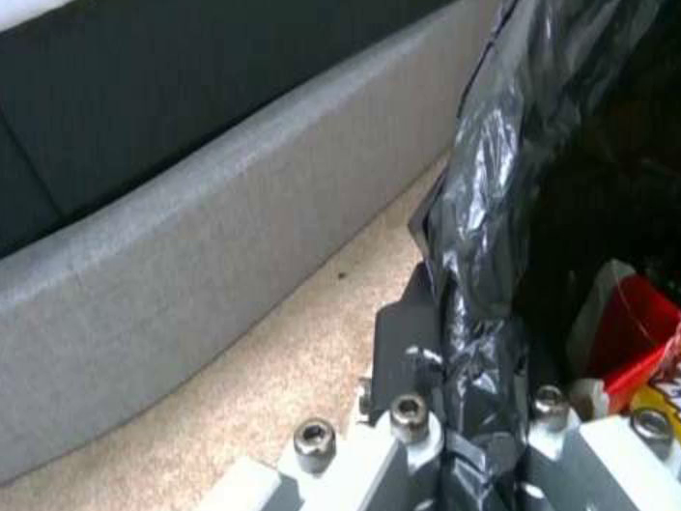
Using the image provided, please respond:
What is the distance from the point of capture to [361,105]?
552 millimetres

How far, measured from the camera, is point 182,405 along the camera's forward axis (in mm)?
583

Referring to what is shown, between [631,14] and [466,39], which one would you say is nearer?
[631,14]

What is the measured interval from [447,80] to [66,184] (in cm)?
44.5

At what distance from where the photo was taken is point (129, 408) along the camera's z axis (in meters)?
0.571

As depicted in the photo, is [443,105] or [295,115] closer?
[295,115]

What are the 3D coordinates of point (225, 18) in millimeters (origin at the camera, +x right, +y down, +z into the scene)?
(-103, -159, 442)

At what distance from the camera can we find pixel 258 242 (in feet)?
1.803

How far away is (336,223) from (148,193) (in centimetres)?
23.0

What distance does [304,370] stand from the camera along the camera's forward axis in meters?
0.564

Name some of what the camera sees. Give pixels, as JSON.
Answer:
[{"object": "red-white packet", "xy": [642, 335]}, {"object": "black bag", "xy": [492, 220]}]

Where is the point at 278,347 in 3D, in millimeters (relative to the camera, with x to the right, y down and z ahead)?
(-76, 86, 592)

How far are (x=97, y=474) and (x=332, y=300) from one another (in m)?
0.311

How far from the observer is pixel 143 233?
0.465 m

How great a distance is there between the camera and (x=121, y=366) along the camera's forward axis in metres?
0.531

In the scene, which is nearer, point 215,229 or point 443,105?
point 215,229

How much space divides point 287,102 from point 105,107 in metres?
0.169

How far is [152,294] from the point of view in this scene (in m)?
0.502
